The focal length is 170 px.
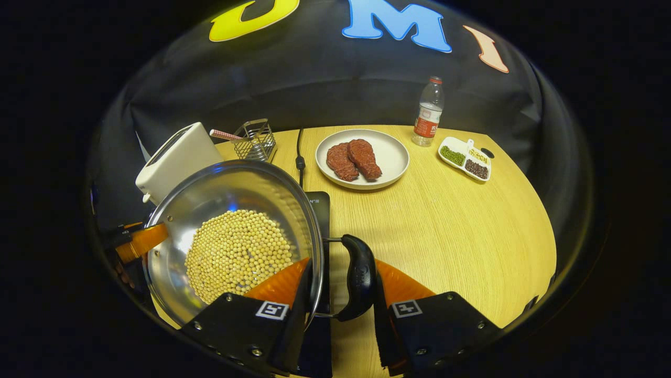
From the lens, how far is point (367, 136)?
16.41 inches

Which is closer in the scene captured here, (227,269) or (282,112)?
(227,269)

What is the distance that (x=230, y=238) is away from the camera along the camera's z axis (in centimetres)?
18.6

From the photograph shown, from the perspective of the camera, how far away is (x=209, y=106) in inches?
13.98

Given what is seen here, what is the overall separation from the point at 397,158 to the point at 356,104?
24.2 cm

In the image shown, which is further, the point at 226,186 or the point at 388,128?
the point at 388,128

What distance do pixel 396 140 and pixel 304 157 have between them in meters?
0.230

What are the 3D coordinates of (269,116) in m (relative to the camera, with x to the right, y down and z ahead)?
(-0.213, -0.276, 0.452)

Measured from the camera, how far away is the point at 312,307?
0.083 metres

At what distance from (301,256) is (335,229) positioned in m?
0.113

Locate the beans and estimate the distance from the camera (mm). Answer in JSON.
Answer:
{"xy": [238, 254], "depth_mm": 170}

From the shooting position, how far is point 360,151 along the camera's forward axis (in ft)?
1.166

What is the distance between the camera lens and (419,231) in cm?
25.4

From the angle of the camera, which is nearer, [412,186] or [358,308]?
[358,308]

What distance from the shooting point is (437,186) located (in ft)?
1.027

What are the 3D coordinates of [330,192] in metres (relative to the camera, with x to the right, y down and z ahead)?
(-0.012, -0.002, 0.323)

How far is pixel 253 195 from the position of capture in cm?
20.5

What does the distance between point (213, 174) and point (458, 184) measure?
18.38 inches
